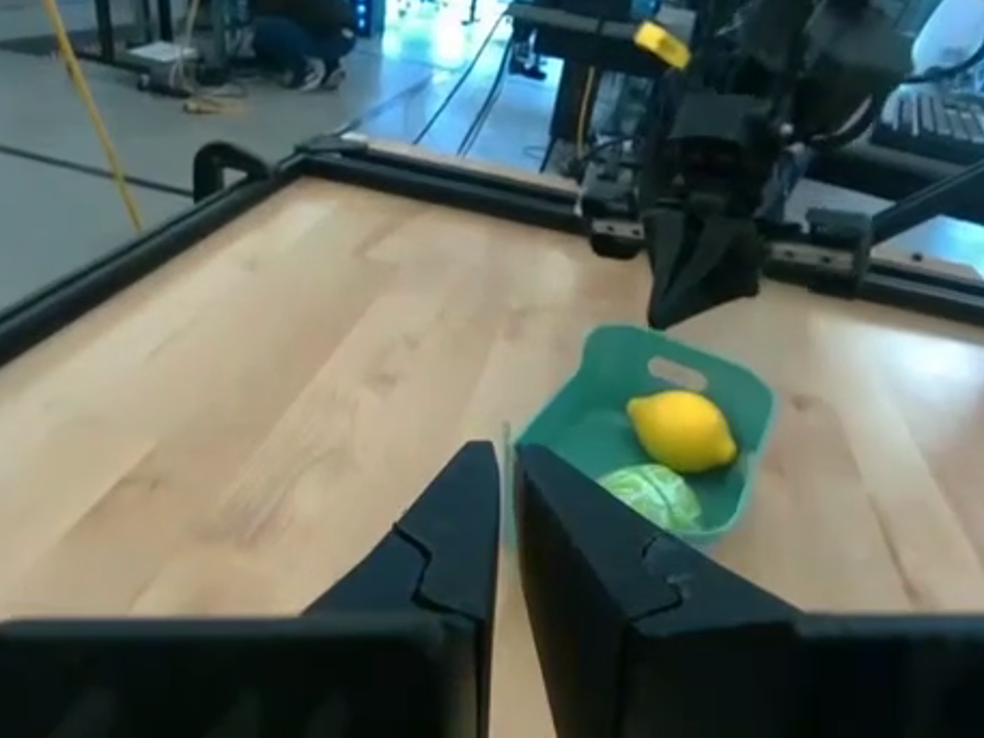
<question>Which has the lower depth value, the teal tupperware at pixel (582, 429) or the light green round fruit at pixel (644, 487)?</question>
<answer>I'd say the light green round fruit.</answer>
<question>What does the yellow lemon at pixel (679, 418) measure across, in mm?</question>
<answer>Looks like 42 mm.</answer>
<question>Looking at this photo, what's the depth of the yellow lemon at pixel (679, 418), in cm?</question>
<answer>Roughly 36.0 cm from the viewpoint.</answer>
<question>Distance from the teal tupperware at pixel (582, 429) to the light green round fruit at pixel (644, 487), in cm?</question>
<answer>Around 9.1 cm.</answer>
